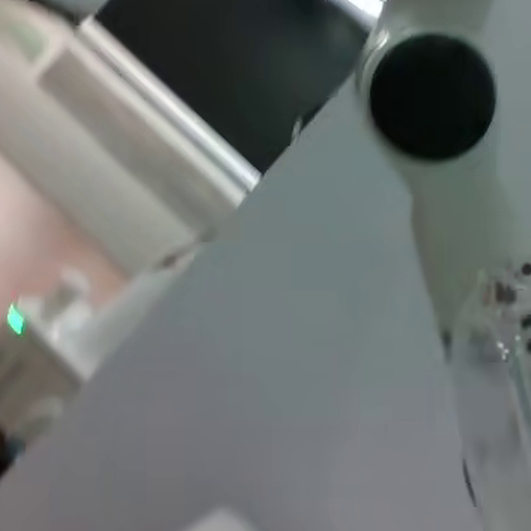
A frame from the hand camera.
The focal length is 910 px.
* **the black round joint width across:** 52 millimeters
